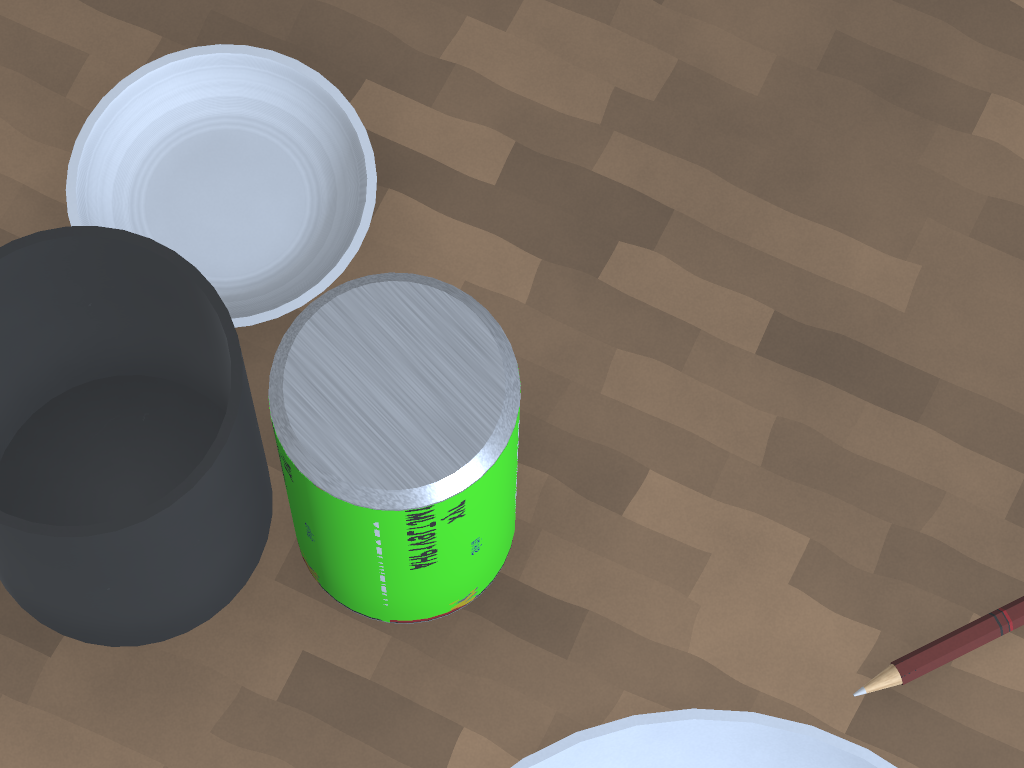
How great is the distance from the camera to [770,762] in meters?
0.783

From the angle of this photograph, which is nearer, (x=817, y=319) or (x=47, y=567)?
(x=47, y=567)

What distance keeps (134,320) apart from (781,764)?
22.4 cm

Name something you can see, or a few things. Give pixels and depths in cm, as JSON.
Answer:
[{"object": "bowl", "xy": [231, 173], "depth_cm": 87.6}]

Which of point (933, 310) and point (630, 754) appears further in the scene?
point (933, 310)

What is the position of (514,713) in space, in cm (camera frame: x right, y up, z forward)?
(0.1, -9.7, 82.2)

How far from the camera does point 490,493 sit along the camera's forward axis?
29.35 inches

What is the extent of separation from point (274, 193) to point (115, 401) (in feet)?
0.273

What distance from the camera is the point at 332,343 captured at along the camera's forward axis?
0.731 m

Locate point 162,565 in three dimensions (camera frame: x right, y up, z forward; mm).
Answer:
(-95, -50, 763)

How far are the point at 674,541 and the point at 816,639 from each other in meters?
0.051

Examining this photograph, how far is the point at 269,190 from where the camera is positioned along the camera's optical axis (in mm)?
874

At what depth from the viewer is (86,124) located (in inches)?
34.05

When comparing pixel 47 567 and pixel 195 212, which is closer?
pixel 47 567

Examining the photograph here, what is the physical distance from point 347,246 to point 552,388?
7.6cm

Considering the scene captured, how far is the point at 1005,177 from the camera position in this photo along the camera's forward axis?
88.3 cm

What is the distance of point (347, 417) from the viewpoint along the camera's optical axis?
0.724 meters

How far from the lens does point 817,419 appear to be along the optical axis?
85.4cm
